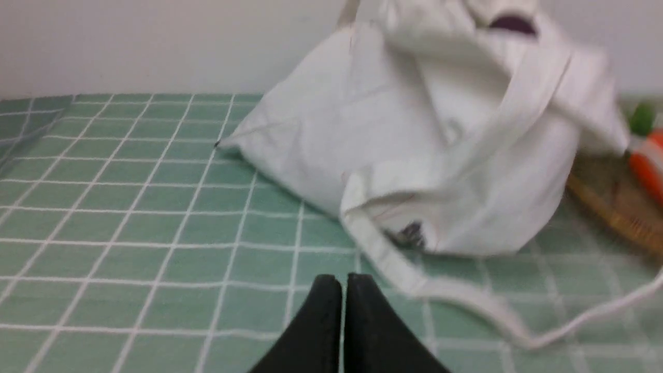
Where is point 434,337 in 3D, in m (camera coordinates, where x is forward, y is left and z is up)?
(0.303, -0.065, -0.094)

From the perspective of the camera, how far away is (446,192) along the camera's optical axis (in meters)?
0.301

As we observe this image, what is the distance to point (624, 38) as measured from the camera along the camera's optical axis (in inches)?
22.49

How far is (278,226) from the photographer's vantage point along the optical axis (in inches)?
14.82

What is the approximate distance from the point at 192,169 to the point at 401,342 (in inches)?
14.98

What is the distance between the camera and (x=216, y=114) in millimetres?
513

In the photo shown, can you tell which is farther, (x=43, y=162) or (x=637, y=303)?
(x=43, y=162)

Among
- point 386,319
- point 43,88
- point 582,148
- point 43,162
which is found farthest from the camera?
point 43,88

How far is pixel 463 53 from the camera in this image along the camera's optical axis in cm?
27.1

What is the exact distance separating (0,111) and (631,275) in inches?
24.68

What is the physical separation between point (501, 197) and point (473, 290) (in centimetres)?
7.2

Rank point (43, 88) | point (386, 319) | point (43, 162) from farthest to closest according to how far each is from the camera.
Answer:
point (43, 88) > point (43, 162) > point (386, 319)

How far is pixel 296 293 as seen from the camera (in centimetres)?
32.4

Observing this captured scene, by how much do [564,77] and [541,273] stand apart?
156mm

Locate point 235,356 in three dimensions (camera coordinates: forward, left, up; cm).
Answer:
(28.4, 5.9, -9.9)

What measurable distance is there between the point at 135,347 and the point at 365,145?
20.0 centimetres

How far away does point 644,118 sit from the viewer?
50.1cm

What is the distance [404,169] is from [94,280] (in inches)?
8.84

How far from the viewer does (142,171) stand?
1.401 ft

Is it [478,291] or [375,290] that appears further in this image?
[478,291]

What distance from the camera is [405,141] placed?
1.063 feet

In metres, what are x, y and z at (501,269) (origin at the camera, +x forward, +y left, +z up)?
(0.351, -0.125, -0.057)

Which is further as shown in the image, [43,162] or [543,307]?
[43,162]
